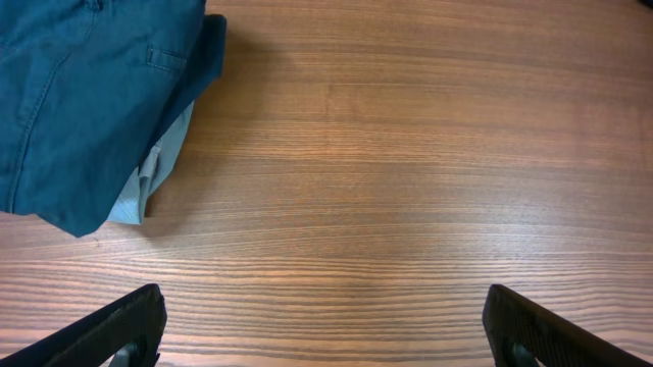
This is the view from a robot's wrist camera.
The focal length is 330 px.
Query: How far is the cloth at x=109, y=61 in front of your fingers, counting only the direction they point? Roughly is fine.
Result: ~19 centimetres
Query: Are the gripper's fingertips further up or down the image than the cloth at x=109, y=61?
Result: Down
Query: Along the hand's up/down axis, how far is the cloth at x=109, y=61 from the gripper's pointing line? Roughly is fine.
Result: Up 5 centimetres
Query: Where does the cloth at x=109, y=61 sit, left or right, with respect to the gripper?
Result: Left
